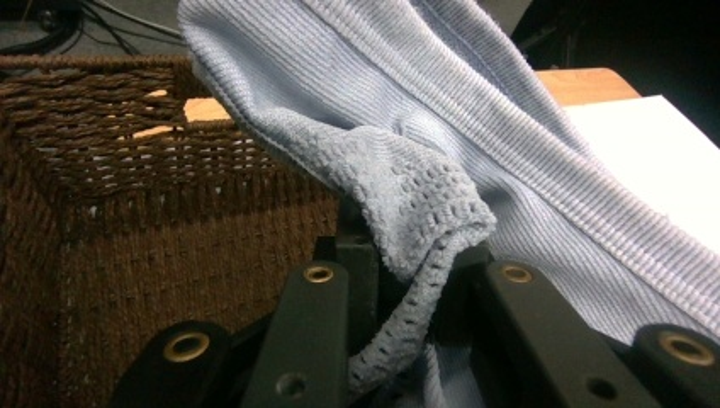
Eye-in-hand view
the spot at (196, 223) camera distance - 279 mm
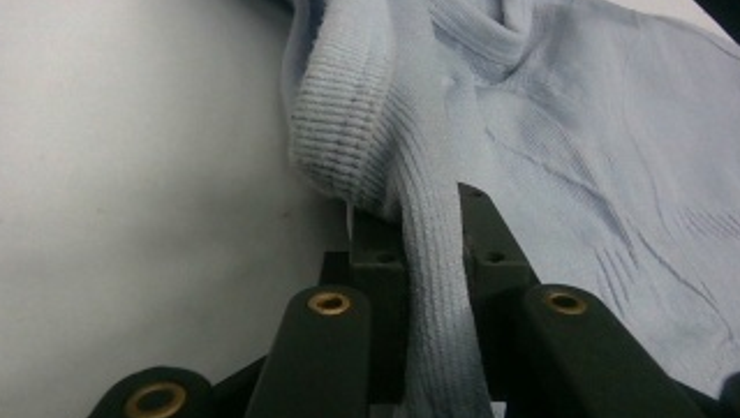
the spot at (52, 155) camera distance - 138 mm
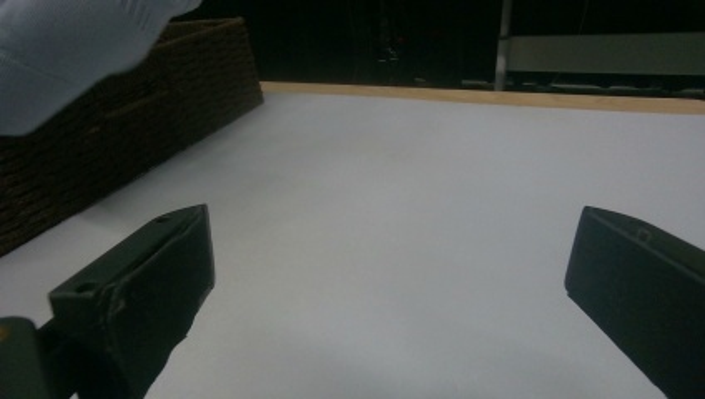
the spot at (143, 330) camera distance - 65 mm
